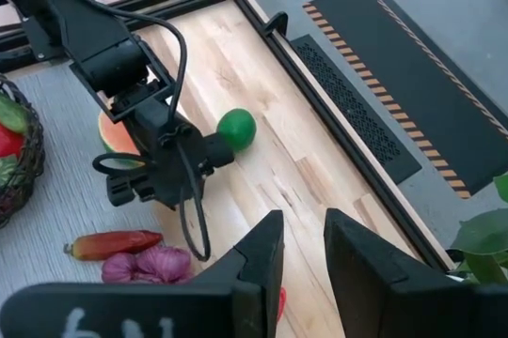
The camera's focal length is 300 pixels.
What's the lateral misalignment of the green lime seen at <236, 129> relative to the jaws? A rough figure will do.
Should be 8 centimetres left.
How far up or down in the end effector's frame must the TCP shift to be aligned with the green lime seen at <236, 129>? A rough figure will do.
Move the gripper 6 centimetres down.
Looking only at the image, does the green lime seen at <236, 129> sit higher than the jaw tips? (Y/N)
Y.
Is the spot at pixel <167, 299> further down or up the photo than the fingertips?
In the photo, the spot at pixel <167, 299> appears further down.
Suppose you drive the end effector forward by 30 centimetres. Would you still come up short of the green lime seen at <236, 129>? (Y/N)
Y
